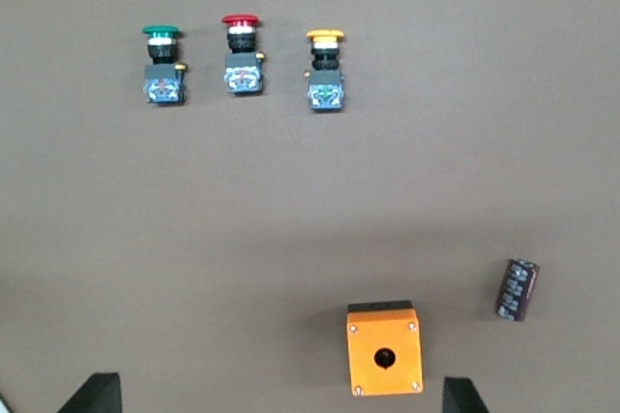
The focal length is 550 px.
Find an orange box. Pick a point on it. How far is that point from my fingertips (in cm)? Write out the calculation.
Where the fingertips would meet: at (287, 391), depth ≈ 16.4 cm
Orange box: at (381, 330), depth ≈ 55.0 cm
Ahead = object depth - fingertip depth = 55.0 - 16.4 = 38.6 cm
Right of the fingertips ≈ 6.9 cm
Down from the fingertips ≈ 7.9 cm
Distance = √(ahead² + right² + down²) = √(38.6² + 6.9² + 7.9²) = 40.0 cm
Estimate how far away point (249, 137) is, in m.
0.597
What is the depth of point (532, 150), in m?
0.582
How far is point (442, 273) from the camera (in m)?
0.604
